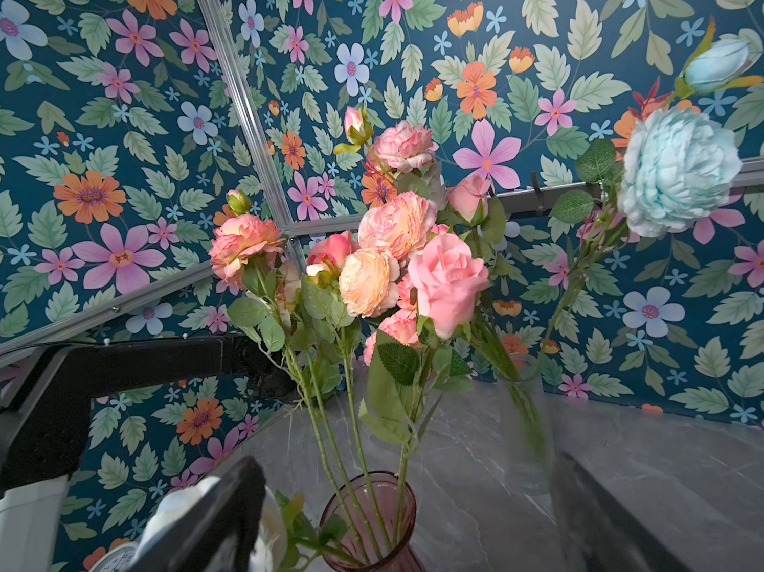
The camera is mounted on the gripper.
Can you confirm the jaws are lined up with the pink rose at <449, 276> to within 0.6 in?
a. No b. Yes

a

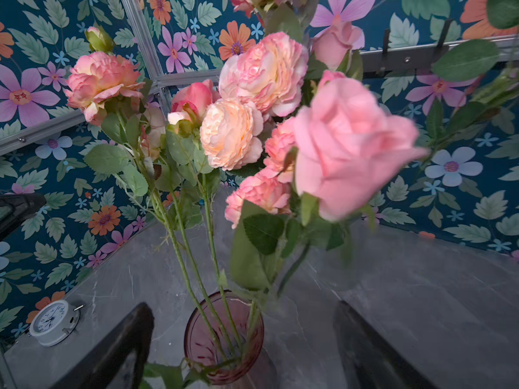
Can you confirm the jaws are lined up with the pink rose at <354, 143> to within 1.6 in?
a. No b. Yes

a

